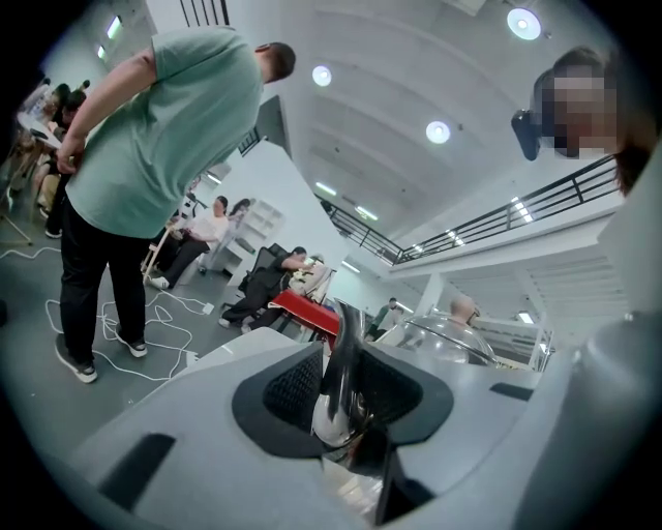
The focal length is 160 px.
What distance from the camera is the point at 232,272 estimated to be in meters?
3.008

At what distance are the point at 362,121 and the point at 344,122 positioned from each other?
565 millimetres

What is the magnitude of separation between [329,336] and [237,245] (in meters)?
2.533

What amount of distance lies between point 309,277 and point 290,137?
5.404 meters

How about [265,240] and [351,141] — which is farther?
[351,141]

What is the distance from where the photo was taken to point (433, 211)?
15.720 ft

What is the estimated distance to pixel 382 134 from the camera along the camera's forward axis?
345.8cm

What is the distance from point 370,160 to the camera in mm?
4475

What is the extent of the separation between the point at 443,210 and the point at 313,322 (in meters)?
5.465

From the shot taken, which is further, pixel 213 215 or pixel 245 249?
pixel 245 249

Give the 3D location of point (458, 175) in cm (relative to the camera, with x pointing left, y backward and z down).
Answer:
(-329.9, -324.3, -241.2)

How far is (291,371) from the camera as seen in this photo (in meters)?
0.068

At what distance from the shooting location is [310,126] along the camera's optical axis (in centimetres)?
408.5

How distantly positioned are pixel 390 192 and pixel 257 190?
4.327 m

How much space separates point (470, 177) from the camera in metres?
3.052

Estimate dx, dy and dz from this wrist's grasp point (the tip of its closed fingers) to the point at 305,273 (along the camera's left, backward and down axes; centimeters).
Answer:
(33.0, -152.4, 4.2)

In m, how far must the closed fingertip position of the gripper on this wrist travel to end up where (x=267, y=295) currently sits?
1.732

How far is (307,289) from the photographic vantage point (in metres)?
1.619

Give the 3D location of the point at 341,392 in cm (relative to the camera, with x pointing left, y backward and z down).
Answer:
(-0.3, -8.1, 7.9)

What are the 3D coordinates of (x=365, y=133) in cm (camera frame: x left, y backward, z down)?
(-84.1, -366.8, -377.6)

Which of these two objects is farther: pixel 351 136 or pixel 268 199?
pixel 351 136

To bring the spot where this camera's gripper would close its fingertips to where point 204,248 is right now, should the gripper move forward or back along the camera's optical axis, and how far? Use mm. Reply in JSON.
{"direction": "forward", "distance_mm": 1527}

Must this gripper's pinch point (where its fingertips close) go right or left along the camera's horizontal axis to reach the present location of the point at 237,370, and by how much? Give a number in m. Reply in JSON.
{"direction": "left", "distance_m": 0.057}

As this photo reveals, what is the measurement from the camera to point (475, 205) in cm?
330.4

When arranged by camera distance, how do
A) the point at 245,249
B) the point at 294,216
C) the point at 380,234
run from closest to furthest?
the point at 245,249, the point at 294,216, the point at 380,234

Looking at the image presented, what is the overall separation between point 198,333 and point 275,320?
81.3cm

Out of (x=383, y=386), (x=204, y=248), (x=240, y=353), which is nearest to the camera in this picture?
(x=383, y=386)
